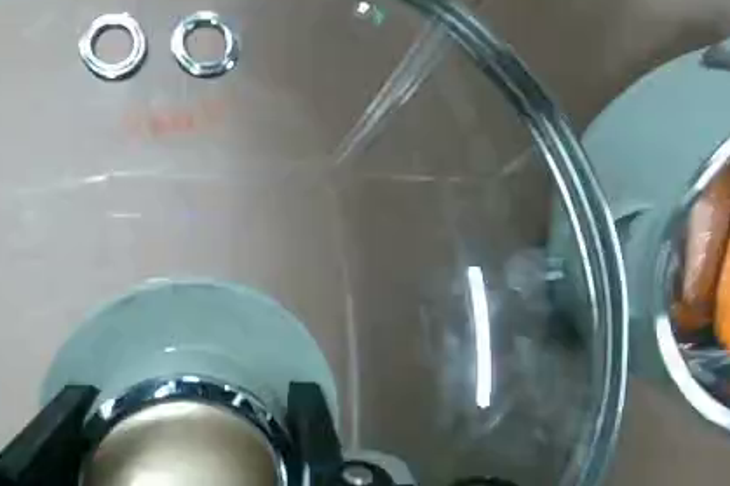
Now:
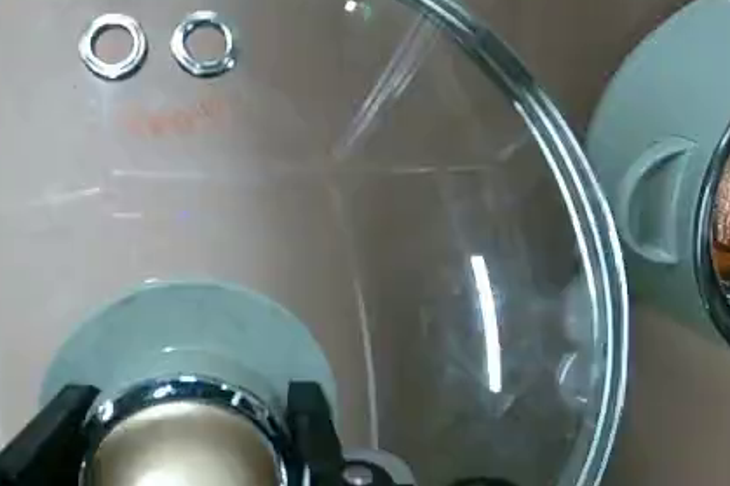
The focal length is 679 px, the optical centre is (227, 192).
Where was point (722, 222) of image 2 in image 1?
[685, 282]
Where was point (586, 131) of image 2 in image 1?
hidden
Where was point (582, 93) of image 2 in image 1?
hidden
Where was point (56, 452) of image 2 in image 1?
on the gripper
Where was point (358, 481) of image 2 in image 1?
on the gripper
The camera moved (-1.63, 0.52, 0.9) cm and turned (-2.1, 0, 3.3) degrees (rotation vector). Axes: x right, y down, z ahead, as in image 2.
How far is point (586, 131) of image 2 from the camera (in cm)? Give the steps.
Same point in image 1: hidden, so can't triangulate
Depth: about 48.7 cm
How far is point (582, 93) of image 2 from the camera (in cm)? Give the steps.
Same point in image 1: hidden, so can't triangulate
Depth: about 48.0 cm
